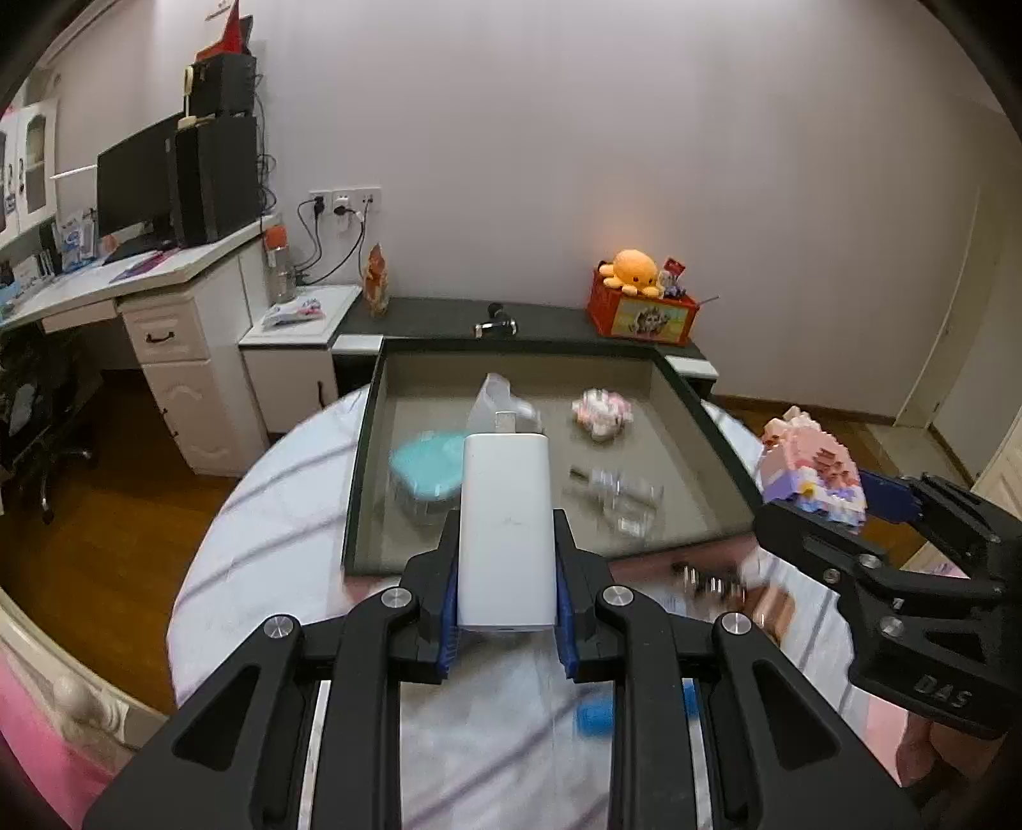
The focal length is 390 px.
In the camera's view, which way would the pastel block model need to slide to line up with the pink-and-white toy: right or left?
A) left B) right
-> A
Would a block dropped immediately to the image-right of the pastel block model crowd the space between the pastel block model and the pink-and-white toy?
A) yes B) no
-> B
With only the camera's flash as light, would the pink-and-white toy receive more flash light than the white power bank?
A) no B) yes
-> A
